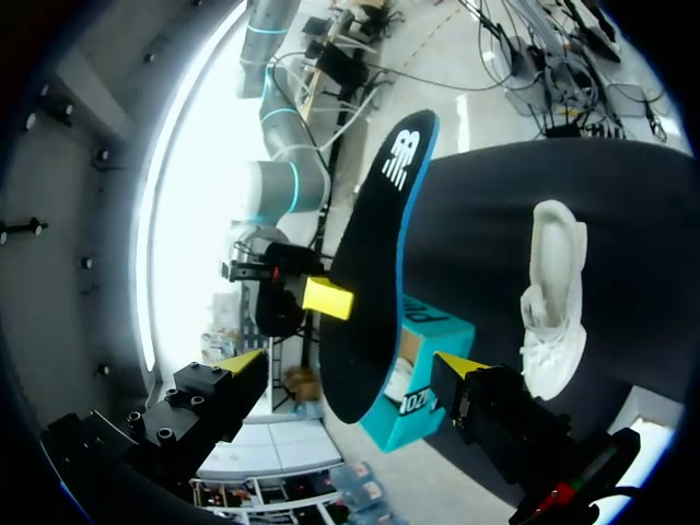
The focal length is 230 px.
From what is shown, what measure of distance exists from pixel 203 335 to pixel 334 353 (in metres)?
3.376

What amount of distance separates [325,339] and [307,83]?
12.332 feet

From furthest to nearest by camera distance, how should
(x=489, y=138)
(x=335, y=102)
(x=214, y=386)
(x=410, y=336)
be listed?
1. (x=335, y=102)
2. (x=489, y=138)
3. (x=410, y=336)
4. (x=214, y=386)

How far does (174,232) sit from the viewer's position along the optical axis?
2.345 meters

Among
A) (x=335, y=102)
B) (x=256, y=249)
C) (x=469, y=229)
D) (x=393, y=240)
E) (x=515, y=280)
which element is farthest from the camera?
(x=335, y=102)

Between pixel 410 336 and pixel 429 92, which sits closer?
pixel 410 336

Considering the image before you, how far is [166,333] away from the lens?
2463 mm

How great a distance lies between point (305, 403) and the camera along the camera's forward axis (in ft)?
9.312

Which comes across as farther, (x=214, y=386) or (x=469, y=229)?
(x=469, y=229)

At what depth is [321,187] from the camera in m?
0.393

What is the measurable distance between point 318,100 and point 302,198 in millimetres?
3041

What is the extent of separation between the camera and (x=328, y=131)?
306.0cm

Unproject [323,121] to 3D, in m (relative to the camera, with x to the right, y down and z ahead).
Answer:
(-0.409, -2.216, 2.982)

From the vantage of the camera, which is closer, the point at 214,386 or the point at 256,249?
the point at 214,386

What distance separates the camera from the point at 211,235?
8.436ft

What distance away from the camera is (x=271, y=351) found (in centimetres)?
266.9

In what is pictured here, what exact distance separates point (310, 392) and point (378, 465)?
1.608m

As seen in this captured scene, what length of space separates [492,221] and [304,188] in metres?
0.359

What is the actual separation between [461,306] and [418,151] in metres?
0.388

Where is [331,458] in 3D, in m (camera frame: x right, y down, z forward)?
(-0.230, 2.401, 2.174)

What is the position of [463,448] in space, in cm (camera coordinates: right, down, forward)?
(24.7, 39.6, 34.4)

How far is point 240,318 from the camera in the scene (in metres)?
2.523

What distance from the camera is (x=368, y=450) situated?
181.9 centimetres
